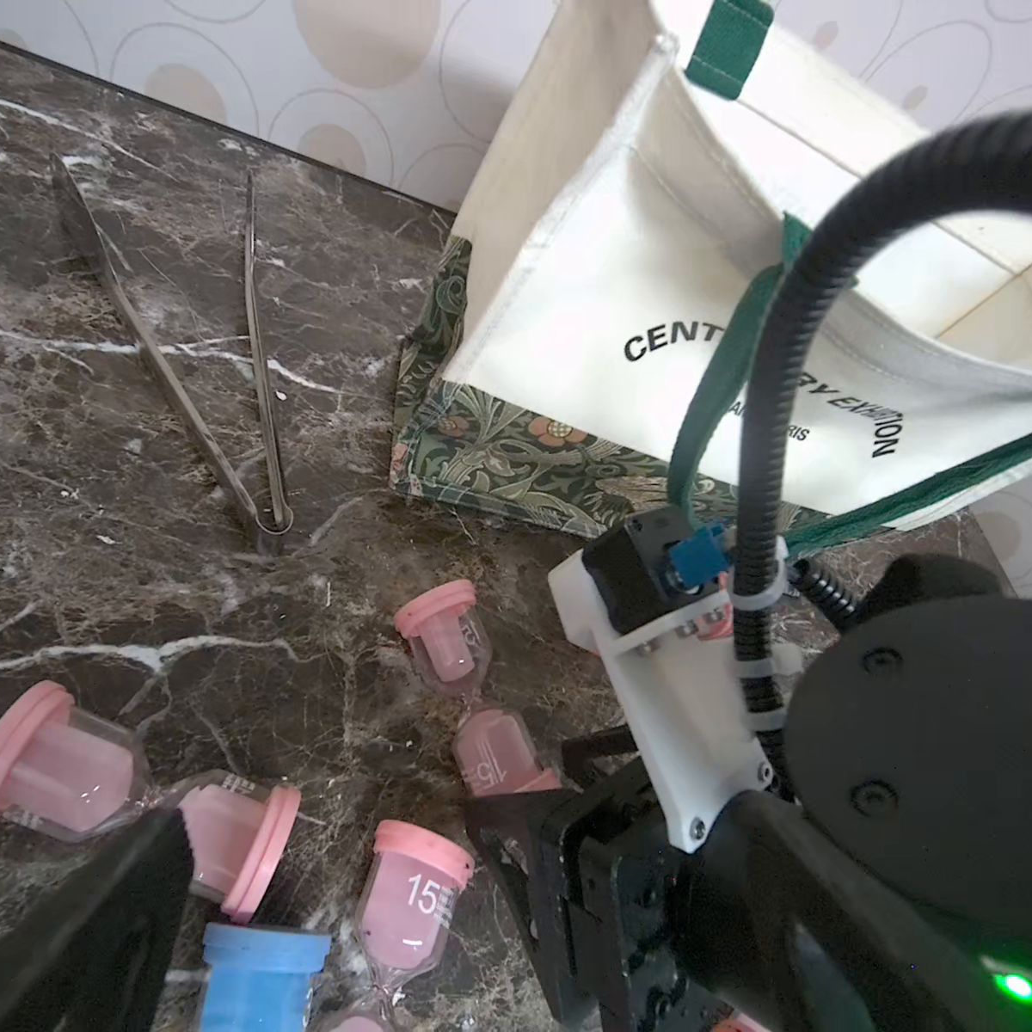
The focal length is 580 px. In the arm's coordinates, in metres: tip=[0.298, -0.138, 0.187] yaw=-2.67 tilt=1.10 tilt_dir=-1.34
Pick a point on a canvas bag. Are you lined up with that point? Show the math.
Canvas bag: pixel (658, 177)
Spot straight below the gripper: (280, 888)
Gap right in the picture ~ 0.062 m
Gap up in the picture ~ 0.190 m
Picture right, in the arm's axes = (cos(yaw), sin(yaw)) = (cos(-2.67), sin(-2.67)) = (-0.891, -0.454)
Picture up, in the arm's axes = (-sin(yaw), cos(yaw)) = (0.454, -0.891)
Move = gap right * picture right + gap up * picture up = 0.062 * (-0.891, -0.454) + 0.190 * (0.454, -0.891) = (0.031, -0.197) m
Goal = tip + move = (0.298, -0.138) + (0.031, -0.197) = (0.329, -0.335) m
Length of the move = sqrt(0.031**2 + (-0.197)**2) = 0.199 m
Lined up (within 0.02 m)? 0.199 >= 0.02, so no
